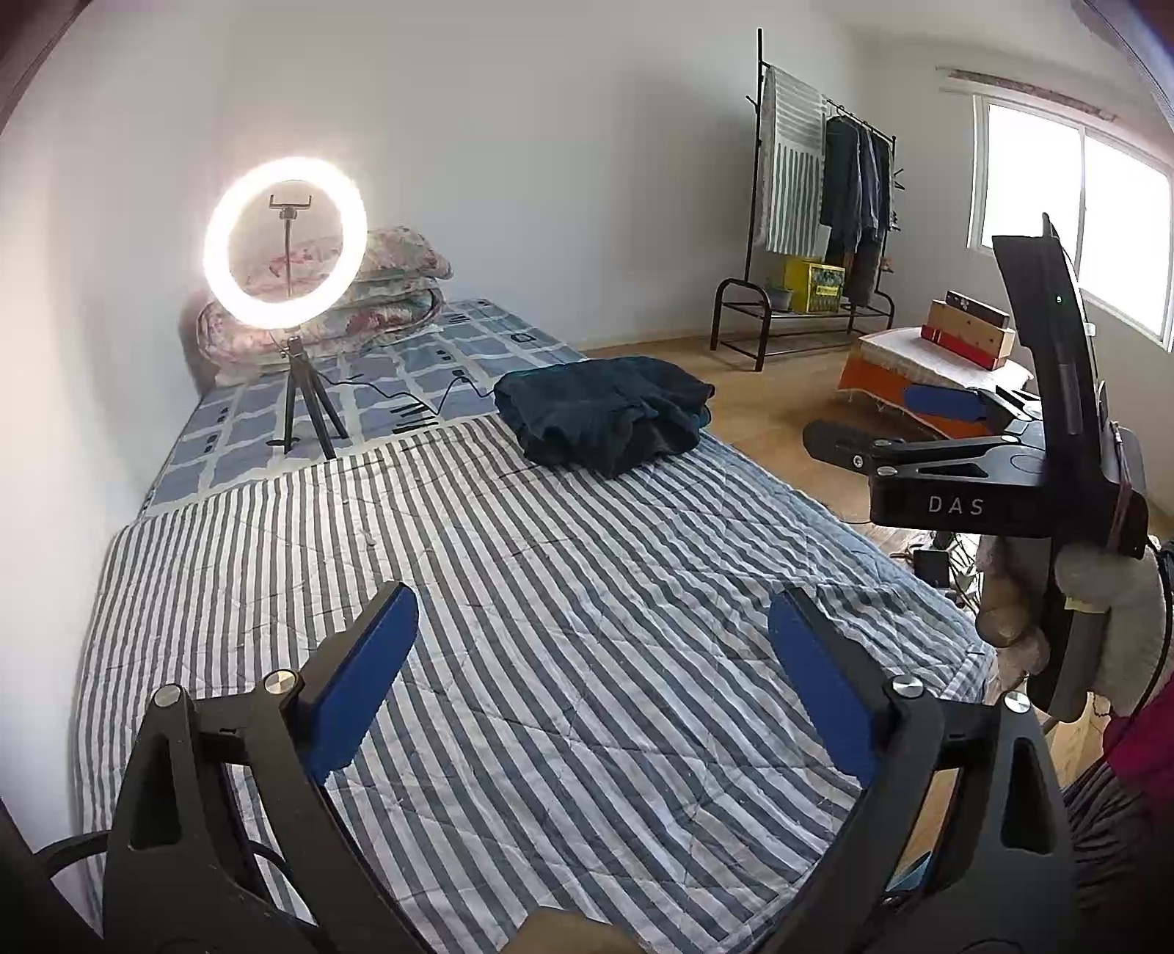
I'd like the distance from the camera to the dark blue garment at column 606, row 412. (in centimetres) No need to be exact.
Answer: 64
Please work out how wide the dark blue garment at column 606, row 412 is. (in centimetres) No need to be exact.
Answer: 32
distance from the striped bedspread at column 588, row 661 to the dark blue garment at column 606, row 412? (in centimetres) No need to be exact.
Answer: 37
